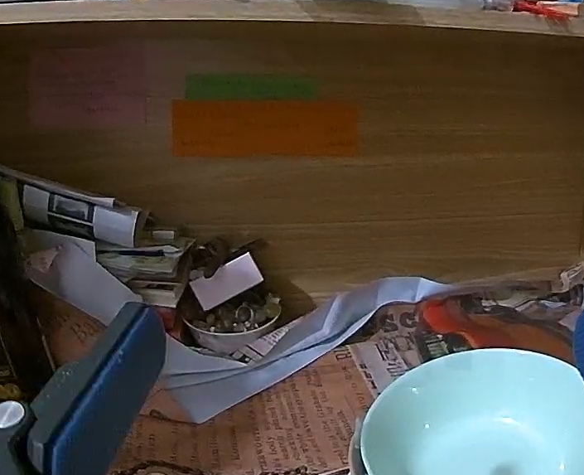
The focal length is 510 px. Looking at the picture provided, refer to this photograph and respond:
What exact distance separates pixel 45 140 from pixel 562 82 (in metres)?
0.606

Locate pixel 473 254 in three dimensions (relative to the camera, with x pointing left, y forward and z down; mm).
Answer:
(-221, 598, 24)

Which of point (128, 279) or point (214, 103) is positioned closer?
point (128, 279)

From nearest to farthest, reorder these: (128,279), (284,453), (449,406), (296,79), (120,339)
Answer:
(120,339), (449,406), (284,453), (128,279), (296,79)

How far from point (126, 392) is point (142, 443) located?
0.325 meters

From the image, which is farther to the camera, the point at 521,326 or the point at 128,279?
the point at 521,326

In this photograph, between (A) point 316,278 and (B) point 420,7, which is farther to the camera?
(A) point 316,278

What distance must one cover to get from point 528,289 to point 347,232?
0.835ft

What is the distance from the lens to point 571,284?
22.96 inches

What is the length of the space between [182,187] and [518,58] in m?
0.408

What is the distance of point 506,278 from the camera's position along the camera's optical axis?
2.008 feet

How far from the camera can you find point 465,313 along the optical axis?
58.5 cm

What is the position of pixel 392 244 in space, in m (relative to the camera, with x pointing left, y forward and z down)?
(-0.115, 0.583, 0.009)

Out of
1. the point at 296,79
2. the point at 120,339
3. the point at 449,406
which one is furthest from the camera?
the point at 296,79

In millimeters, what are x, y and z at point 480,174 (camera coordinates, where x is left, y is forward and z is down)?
(-219, 564, -71)

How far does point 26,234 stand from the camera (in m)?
0.397

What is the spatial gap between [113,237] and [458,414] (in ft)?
1.012

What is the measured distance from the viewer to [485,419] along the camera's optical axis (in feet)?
0.976

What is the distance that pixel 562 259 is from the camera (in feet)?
2.015

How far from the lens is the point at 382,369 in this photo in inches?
19.11

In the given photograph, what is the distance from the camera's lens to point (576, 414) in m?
0.258

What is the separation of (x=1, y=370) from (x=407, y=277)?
0.450 m

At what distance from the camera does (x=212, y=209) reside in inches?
21.58
